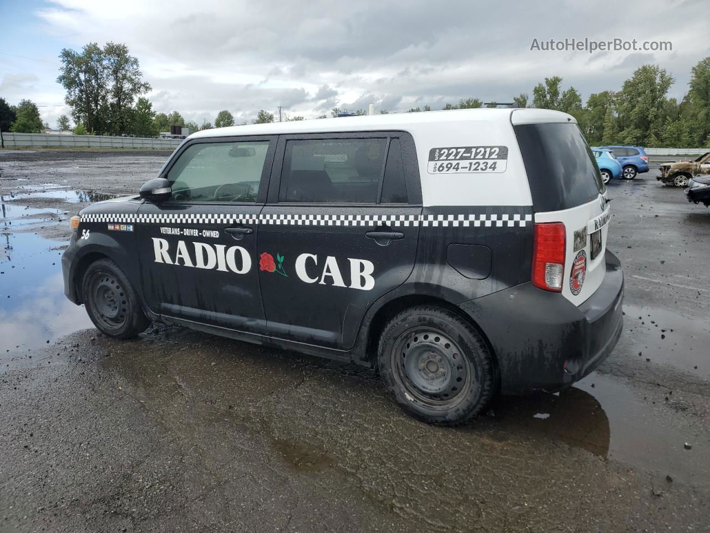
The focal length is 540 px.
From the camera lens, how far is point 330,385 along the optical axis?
4.02 m

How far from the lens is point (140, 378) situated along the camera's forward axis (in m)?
4.17

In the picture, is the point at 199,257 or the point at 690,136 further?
the point at 690,136

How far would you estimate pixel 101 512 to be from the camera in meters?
2.68

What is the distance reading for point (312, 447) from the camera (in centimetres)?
321

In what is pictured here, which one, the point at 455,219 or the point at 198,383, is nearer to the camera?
the point at 455,219

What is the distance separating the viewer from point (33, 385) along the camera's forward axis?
13.4ft

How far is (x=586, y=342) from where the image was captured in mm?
3016

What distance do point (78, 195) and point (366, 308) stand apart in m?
14.7

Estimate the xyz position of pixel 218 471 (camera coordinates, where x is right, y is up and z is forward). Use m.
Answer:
(-0.75, -1.12, 2.99)

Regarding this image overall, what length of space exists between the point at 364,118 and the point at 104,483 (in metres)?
2.68

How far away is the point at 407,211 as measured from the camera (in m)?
3.29

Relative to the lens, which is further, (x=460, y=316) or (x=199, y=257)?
(x=199, y=257)

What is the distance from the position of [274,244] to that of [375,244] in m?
0.81

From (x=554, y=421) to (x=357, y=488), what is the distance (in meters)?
1.41

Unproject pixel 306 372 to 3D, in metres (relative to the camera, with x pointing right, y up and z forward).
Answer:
(-0.38, -0.83, 4.25)

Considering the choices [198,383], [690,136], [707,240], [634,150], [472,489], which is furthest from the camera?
[690,136]

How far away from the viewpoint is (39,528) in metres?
2.58

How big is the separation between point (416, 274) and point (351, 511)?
1343 mm

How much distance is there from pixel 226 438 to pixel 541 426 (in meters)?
1.95

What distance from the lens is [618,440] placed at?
321 cm

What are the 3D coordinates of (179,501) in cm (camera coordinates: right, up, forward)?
(-88, -119, 275)

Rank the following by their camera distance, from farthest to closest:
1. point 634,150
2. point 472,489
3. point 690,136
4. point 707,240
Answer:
point 690,136 > point 634,150 > point 707,240 > point 472,489
